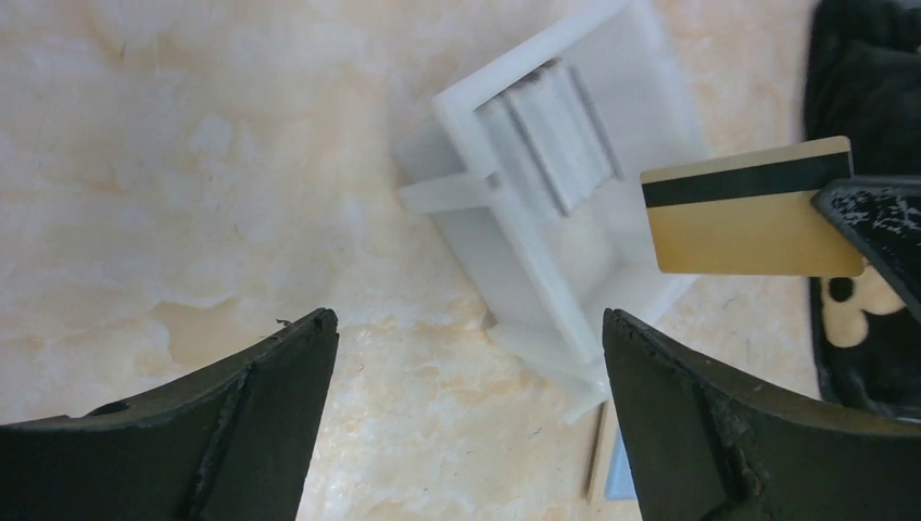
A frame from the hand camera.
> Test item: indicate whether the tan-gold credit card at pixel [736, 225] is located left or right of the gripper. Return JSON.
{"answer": "right"}
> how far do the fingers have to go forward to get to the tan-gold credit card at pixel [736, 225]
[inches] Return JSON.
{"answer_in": 2.4}
